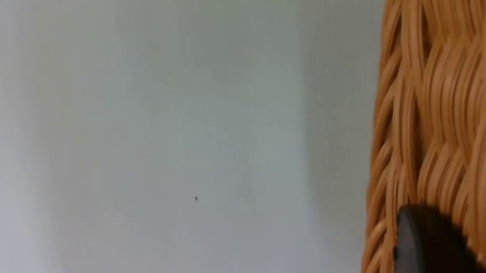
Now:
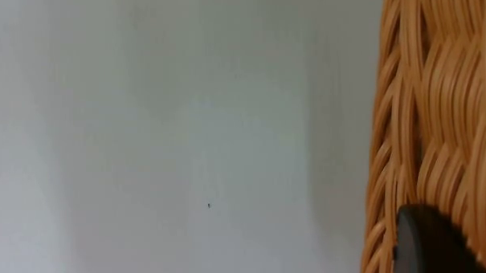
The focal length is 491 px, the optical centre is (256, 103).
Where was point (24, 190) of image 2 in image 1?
[21, 186]
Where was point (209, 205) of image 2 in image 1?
[197, 199]
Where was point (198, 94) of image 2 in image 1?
[184, 93]
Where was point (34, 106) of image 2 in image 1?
[29, 106]
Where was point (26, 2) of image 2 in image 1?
[20, 10]
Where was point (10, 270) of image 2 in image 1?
[9, 262]
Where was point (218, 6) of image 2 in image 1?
[202, 10]
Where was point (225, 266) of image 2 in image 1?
[214, 257]
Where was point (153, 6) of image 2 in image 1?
[141, 12]
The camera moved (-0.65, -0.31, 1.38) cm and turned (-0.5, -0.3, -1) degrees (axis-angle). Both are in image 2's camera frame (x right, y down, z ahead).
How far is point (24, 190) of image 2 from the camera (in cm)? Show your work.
Same point in image 1: (21, 186)
Lens distortion: small
With the camera's turn undone = (21, 186) rotated by (0.5, 0.3, 1) degrees = (23, 177)
Parallax in y = 177 - 190 = -13 px
Pixels from centre = 177 - 103 = 74 px
Depth = (focal length * move down - pixels from centre * move ahead) / parallax = (491 * (-0.31) - 74 * 1.38) / (-13) = (-152.21 - 102.12) / (-13) = -254.33 / (-13) = 19.6 cm
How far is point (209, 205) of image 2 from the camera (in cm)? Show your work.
Same point in image 1: (197, 199)
Lens distortion: small
With the camera's turn undone = (197, 199) rotated by (0.5, 0.3, 1) degrees = (198, 193)
Parallax in y = 193 - 205 = -12 px
Pixels from centre = 193 - 103 = 90 px
Depth = (focal length * move down - pixels from centre * move ahead) / parallax = (491 * (-0.31) - 90 * 1.38) / (-12) = (-152.21 - 124.2) / (-12) = -276.41 / (-12) = 23.0 cm
